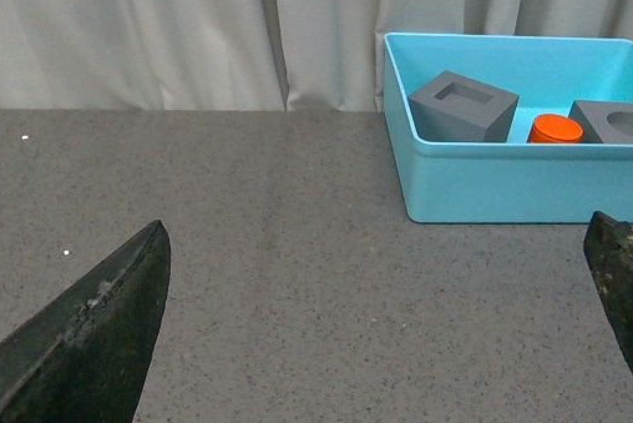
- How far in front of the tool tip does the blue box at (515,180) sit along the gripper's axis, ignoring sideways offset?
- Approximately 28.8 centimeters
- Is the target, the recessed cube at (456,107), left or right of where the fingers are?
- Right
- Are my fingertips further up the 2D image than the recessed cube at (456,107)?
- No
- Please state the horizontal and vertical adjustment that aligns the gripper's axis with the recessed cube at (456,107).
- Right: 12.4 centimeters and down: 15.6 centimeters
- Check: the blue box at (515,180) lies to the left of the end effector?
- No
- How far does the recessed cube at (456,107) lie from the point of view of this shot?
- Approximately 50.3 centimeters
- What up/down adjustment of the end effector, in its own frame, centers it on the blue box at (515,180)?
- Down: 18.6 centimeters
